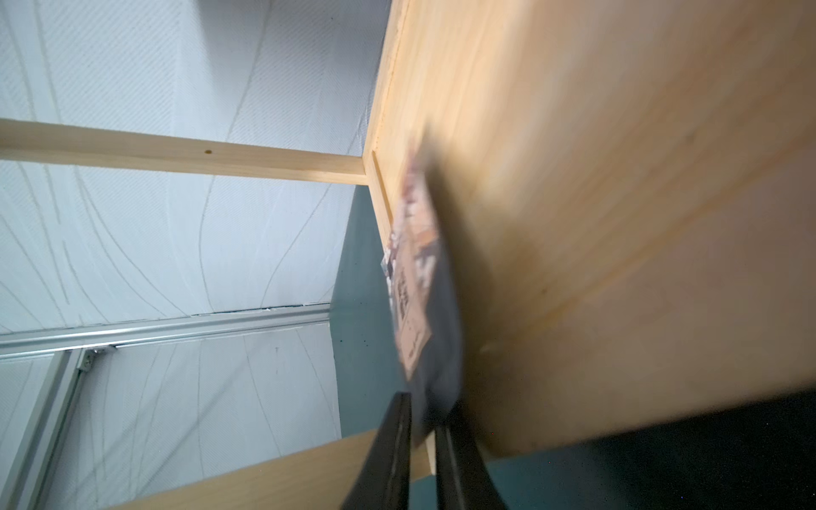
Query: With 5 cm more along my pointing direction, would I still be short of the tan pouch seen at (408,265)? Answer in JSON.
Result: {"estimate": false}
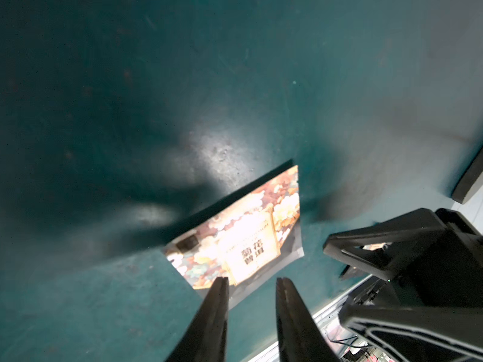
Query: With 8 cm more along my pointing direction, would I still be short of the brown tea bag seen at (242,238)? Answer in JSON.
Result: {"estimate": false}
